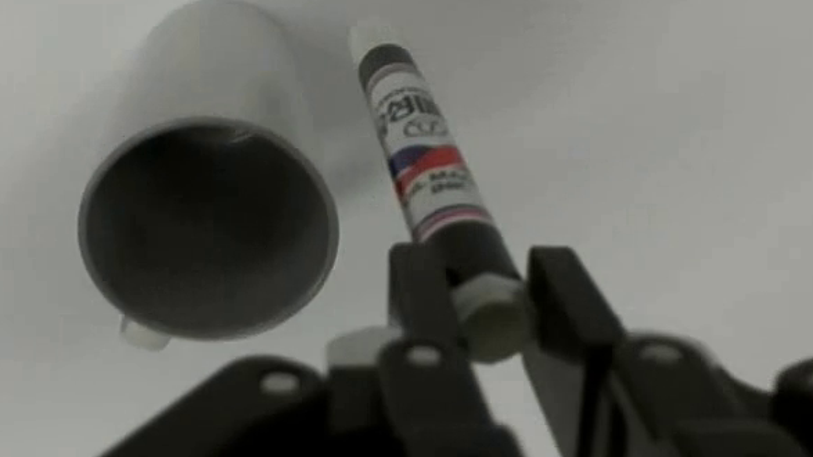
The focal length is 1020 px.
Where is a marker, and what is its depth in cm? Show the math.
Position in the image: (452, 225)
Edges: (400, 205), (472, 171)
Size in the image = sqrt((472 - 400)^2 + (205 - 171)^2) = 80 px
Actual size: about 1.6 cm
Distance = focal length * actual size / size in the image = 1020 * 1.6 / 80 = 20.4 cm
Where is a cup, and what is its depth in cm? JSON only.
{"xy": [207, 201], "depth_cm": 39.8}
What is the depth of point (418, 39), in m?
0.442
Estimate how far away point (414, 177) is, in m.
0.211
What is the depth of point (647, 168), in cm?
48.3
